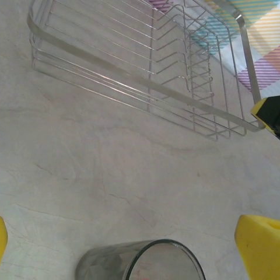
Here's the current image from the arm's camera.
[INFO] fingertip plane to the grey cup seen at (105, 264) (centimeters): 7.1
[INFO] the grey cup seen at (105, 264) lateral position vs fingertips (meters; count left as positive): 0.013
